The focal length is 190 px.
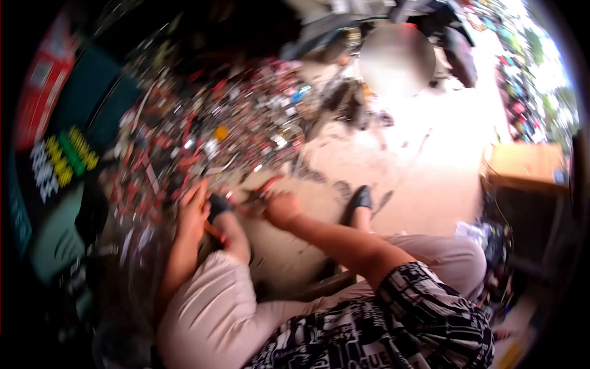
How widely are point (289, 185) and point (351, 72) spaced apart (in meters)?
0.44

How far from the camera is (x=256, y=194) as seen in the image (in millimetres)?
525

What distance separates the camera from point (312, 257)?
1.970ft

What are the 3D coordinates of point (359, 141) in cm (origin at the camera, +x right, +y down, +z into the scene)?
(20.7, -11.9, 60.2)

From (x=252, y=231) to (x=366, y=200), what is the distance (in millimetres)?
381

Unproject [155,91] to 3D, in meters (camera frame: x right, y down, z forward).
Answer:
(-0.416, -0.251, 0.395)

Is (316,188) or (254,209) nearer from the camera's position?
(254,209)

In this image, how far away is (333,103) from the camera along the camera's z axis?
0.54 metres

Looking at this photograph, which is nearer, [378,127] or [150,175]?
[150,175]

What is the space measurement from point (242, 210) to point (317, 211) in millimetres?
227

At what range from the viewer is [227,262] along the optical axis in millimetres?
320

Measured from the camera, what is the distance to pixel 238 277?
0.877ft

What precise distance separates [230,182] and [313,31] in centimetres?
44.1

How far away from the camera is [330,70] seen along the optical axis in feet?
1.79

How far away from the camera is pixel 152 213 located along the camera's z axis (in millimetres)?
444

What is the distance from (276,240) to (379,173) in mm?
425

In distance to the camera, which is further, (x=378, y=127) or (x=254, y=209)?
(x=378, y=127)

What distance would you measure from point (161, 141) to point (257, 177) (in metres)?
0.30

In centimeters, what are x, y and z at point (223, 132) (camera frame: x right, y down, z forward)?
(-20.1, -12.1, 48.3)

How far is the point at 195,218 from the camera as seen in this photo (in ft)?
1.14

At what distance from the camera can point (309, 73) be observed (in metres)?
0.54
